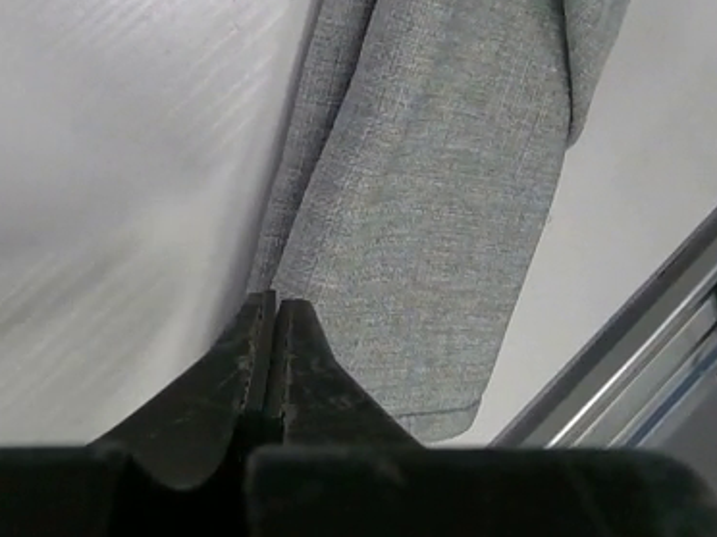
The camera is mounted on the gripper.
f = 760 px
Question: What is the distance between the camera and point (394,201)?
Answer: 17.8 centimetres

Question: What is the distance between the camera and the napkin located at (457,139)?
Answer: 18.2 centimetres

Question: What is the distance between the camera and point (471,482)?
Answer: 3.3 centimetres

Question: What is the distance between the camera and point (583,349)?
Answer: 31.3 centimetres

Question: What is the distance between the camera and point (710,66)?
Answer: 27.0 centimetres

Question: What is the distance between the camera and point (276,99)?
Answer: 17.0 centimetres

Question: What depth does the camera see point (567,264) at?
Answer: 27.7 centimetres

